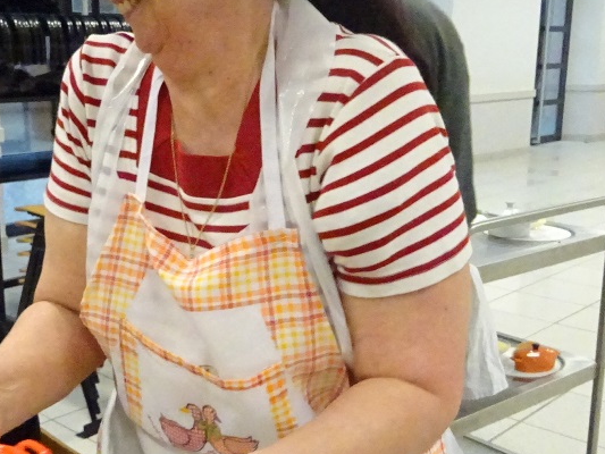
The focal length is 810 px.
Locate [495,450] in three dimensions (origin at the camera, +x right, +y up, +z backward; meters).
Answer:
(0.57, -0.67, -2.51)

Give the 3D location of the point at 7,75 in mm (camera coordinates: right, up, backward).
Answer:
(-1068, 551, -2833)

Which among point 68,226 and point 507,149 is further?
point 507,149

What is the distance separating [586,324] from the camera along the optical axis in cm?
438

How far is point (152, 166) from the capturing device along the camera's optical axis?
932 millimetres

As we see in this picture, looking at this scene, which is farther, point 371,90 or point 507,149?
point 507,149

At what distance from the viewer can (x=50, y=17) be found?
2.74m

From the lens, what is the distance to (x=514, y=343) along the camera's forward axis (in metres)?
2.39

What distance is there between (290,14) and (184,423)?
1.57 ft

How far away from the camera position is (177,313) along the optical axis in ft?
2.90

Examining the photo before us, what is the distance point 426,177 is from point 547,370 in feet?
5.02

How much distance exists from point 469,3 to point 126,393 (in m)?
8.64

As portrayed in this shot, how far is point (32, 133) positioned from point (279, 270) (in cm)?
384

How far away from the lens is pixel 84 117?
992 millimetres

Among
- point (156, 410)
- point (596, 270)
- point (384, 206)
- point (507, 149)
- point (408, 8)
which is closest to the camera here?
point (384, 206)

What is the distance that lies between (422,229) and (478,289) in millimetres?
725

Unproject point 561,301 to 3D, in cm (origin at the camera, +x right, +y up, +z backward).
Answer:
(143, -42, -475)

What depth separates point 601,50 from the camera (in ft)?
38.6

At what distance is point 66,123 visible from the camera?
1007mm

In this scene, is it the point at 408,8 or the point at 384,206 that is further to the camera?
the point at 408,8

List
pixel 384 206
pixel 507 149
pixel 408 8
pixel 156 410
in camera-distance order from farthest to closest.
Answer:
pixel 507 149, pixel 408 8, pixel 156 410, pixel 384 206

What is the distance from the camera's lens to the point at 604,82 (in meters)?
12.0

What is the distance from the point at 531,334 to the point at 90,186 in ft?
11.7
